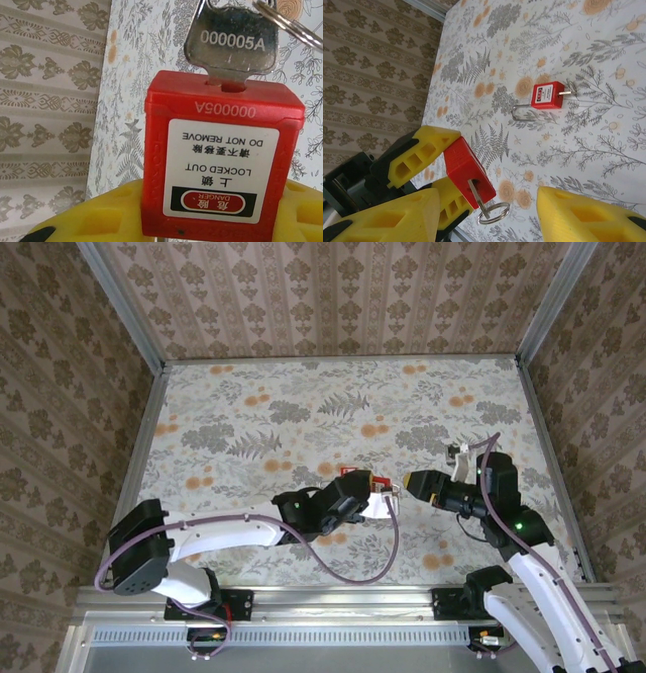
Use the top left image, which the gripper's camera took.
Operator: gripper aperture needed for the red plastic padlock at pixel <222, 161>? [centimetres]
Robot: That'd be about 3.6 centimetres.
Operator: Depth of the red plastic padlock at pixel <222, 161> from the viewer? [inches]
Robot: 2.6 inches or so.
